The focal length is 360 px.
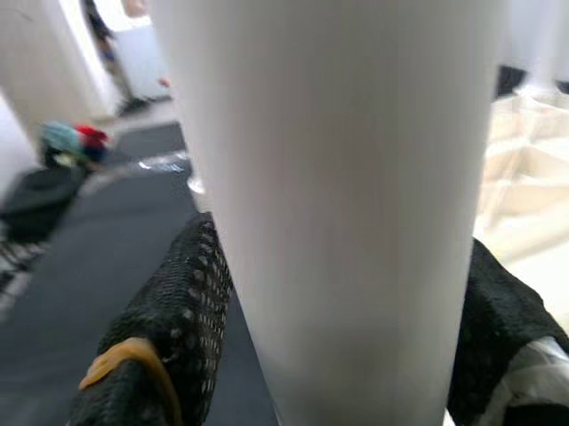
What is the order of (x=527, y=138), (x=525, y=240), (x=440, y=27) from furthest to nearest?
1. (x=527, y=138)
2. (x=525, y=240)
3. (x=440, y=27)

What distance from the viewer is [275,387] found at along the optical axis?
67 mm

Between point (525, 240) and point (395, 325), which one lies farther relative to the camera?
point (525, 240)

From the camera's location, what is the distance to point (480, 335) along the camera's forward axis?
0.059m

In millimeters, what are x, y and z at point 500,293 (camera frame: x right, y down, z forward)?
(37, 14, 61)

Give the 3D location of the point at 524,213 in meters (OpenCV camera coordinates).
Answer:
(0.193, 0.003, 0.288)

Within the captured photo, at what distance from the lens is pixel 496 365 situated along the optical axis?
2.21 inches

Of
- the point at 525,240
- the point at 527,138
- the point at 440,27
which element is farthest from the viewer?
the point at 527,138

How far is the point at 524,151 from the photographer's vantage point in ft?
1.250

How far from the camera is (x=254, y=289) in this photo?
56mm

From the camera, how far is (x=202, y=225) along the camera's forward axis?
0.255ft

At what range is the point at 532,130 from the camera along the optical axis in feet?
1.328

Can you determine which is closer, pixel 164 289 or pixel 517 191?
pixel 164 289

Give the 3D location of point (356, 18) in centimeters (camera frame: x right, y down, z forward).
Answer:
(0.8, -2.2, 4.0)

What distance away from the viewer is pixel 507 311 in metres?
0.057

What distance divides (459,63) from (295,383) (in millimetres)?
54

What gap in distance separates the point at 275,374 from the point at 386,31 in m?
0.057

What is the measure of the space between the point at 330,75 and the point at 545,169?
38.8 centimetres

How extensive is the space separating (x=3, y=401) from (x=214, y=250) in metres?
0.255

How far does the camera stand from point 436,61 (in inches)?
1.69

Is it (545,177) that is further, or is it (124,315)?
(545,177)

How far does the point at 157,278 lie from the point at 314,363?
0.101ft

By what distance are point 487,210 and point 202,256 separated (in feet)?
0.976
